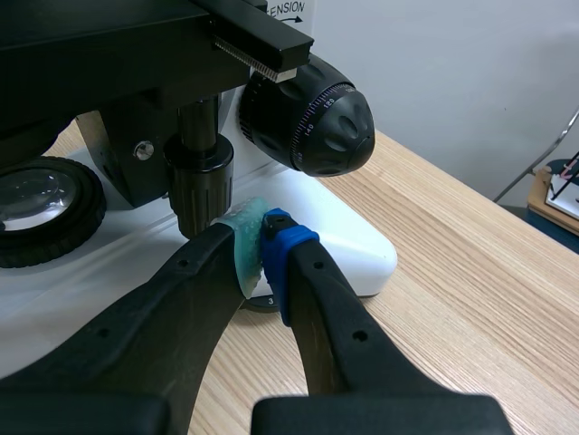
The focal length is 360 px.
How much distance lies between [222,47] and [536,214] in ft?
3.360

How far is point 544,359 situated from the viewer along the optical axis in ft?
0.841

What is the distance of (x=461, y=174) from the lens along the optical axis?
1.260 meters

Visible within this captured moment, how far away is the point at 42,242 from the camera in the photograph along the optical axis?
158mm

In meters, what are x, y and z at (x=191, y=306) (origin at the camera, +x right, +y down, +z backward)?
(-0.025, 0.022, -0.086)

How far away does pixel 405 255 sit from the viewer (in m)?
0.304

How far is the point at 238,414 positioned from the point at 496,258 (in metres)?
0.256

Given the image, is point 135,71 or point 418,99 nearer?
point 135,71

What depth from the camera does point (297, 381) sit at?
0.215 metres

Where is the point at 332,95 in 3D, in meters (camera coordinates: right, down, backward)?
(0.017, -0.056, -0.164)

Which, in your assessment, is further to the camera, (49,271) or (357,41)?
(357,41)

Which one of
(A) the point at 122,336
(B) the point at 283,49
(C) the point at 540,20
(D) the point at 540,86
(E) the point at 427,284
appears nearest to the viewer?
(A) the point at 122,336

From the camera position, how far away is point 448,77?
3.494 ft

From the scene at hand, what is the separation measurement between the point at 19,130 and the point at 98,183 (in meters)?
0.102

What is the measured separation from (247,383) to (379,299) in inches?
4.55

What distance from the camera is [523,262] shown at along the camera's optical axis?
0.320 meters

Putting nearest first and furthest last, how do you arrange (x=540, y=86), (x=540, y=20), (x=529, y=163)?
(x=540, y=20) → (x=540, y=86) → (x=529, y=163)

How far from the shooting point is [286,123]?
16.8 centimetres

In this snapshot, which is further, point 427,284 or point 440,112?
point 440,112

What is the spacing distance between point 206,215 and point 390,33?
100.1cm

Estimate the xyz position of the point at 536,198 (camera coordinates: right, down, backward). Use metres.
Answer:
(0.618, -0.043, -0.898)

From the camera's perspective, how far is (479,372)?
24.2 centimetres

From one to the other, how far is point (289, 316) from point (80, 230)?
4.79 inches
